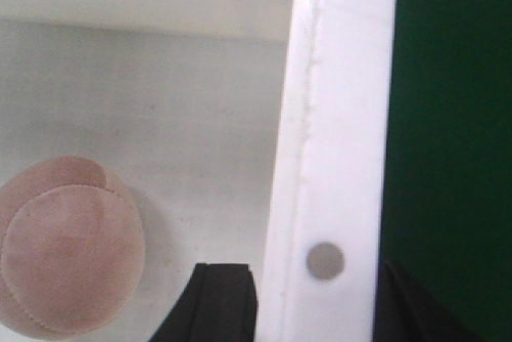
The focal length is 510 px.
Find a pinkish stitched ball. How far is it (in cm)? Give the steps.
Location: (57, 253)
Edges: (24, 171), (91, 329)
Apparent size = √((91 − 24)² + (329 − 171)²) = 172 px
Real size ≈ 8.0 cm
Depth = focal length × real size ÷ apparent size = 510 × 8.0 ÷ 172 = 23.7 cm
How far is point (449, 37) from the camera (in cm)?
39.8
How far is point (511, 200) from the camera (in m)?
0.37
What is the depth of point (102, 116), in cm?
30.0
